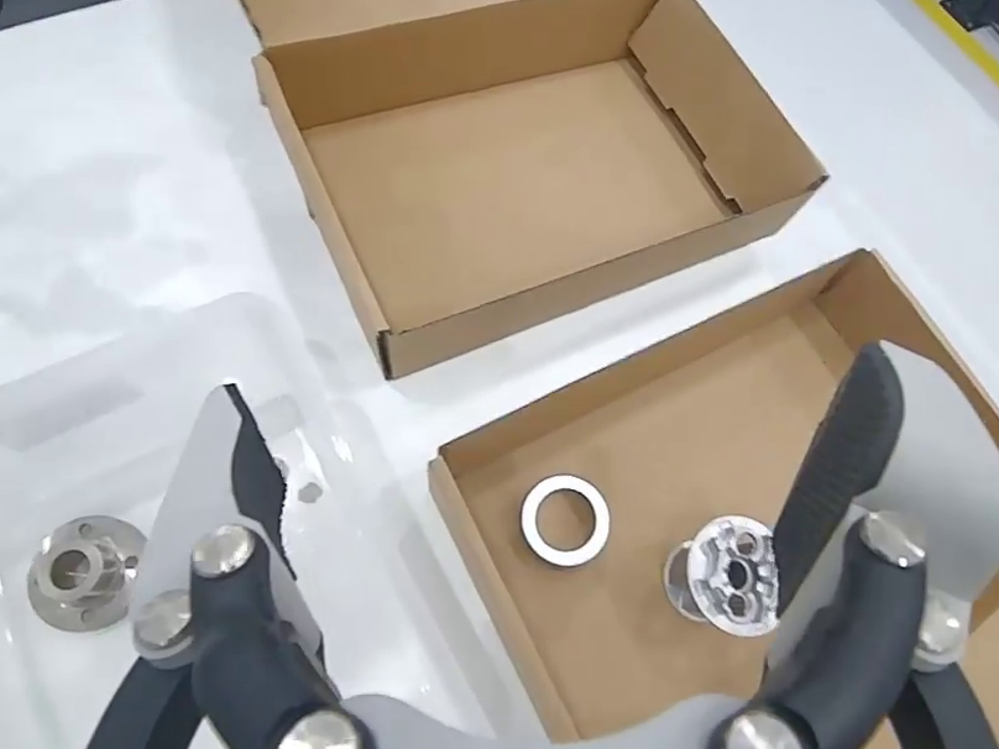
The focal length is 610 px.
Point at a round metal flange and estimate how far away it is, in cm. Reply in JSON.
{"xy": [85, 566], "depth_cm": 27.8}
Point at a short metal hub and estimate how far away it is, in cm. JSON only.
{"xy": [722, 580], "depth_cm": 28.7}
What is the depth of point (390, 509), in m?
0.32
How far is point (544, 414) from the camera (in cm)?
32.4
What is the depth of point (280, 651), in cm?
6.9
